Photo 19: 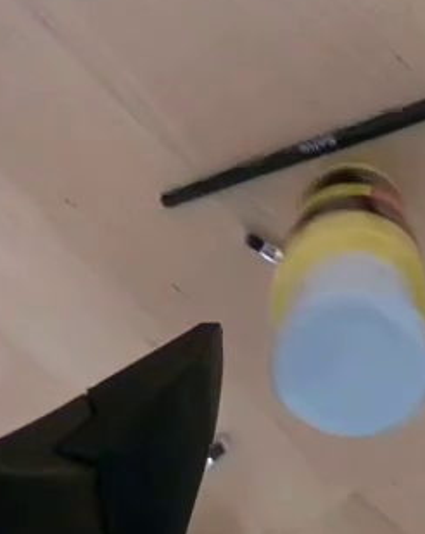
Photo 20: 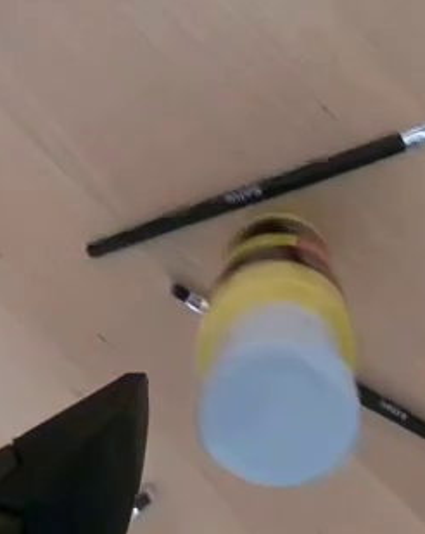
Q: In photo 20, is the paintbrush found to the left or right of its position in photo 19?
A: Left
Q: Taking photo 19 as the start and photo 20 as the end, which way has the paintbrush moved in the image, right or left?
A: Left
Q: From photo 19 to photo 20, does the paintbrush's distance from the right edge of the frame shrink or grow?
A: Grow
